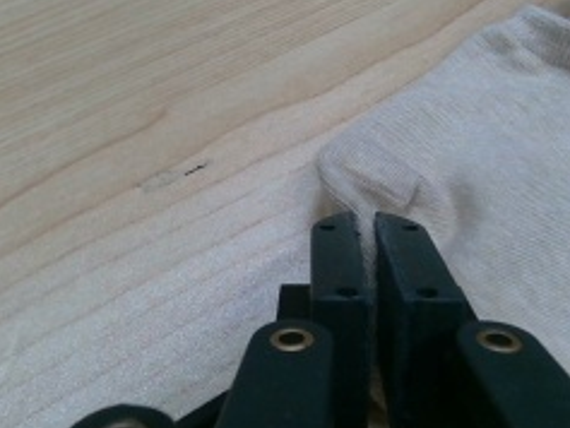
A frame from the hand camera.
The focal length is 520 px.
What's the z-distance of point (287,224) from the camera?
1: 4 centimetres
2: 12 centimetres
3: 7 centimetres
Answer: 2
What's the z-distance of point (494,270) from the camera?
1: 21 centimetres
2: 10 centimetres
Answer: 2
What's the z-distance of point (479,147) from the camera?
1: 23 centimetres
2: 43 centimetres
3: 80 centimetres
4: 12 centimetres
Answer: 4
